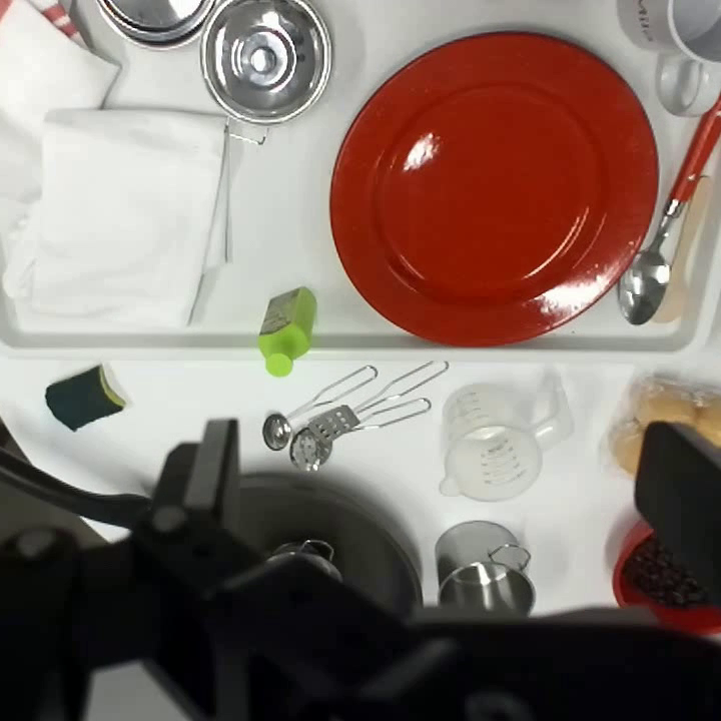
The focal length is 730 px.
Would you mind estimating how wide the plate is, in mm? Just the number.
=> 255
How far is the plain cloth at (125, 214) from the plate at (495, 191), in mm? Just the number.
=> 303
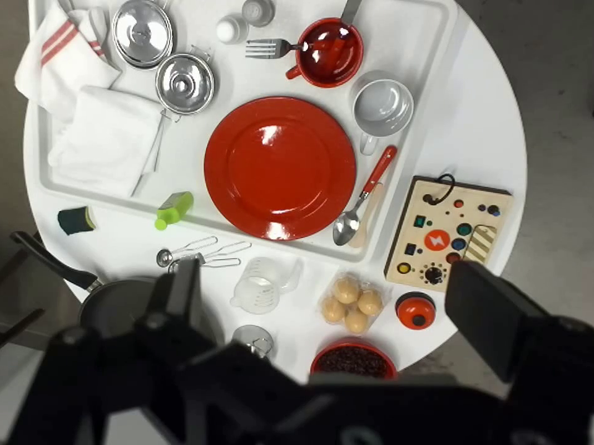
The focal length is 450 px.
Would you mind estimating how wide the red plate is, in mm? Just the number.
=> 259
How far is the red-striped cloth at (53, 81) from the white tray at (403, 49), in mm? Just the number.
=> 553
